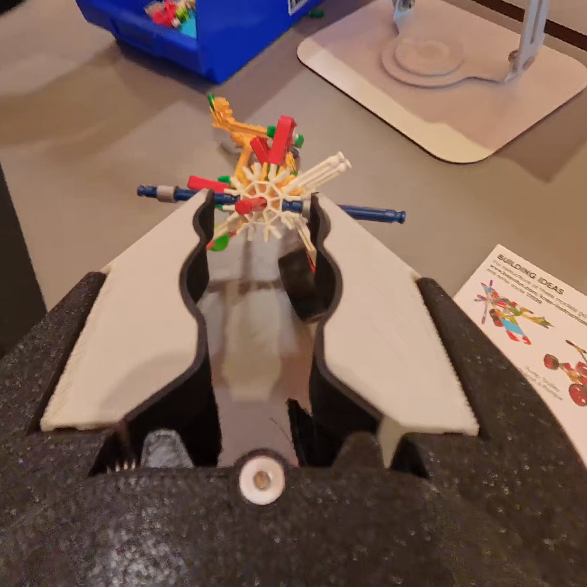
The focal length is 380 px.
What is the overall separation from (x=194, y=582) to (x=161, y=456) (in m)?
0.017

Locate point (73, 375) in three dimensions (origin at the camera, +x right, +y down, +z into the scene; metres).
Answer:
(-0.040, 0.014, 0.069)

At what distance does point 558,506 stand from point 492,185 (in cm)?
27.4

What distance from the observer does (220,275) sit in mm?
273

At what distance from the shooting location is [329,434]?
0.228 metres

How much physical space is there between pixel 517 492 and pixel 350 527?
0.086 feet

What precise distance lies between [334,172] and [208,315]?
0.141 m

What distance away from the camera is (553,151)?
0.294m

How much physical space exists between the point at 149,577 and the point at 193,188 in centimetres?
16.8

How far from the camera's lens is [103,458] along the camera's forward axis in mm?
60

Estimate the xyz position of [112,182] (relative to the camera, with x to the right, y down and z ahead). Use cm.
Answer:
(-16.3, -10.0, 31.5)

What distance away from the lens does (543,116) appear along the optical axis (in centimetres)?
30.4

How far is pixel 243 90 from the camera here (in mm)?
351

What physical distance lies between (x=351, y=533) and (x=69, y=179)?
1.204ft

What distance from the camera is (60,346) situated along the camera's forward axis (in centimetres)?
7.4

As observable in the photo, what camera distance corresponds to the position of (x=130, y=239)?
29.0 cm

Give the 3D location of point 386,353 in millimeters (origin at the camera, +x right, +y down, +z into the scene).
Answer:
(17, 11, 78)

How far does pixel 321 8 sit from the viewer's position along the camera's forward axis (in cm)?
39.5
